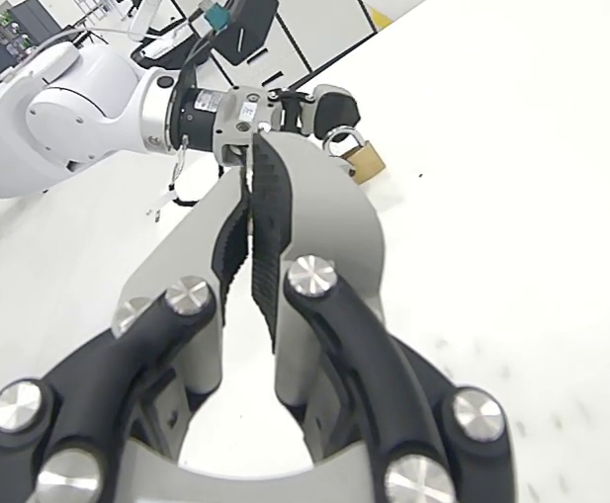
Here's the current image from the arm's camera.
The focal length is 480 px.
(1) How far is point (441, 456) located from point (601, 304)? [mm]
Solution: 261 mm
(2) Which object lies further away from the lens, the padlock at (365, 157) or point (23, 309)?
Solution: point (23, 309)
(3) Say whether point (310, 127) is located less than 200 mm from the camera that shot this.
Solution: no
(4) Estimate the distance between the camera and point (51, 441). [mm]
Solution: 68 mm
(5) What depth does the camera see point (104, 261) at? [mm]
Solution: 2499 mm
(6) How far is the padlock at (365, 157) from point (310, 127)? [mm]
Solution: 61 mm
(7) What's the spatial distance between point (104, 261) and point (504, 245)? [mm]
Solution: 2466 mm
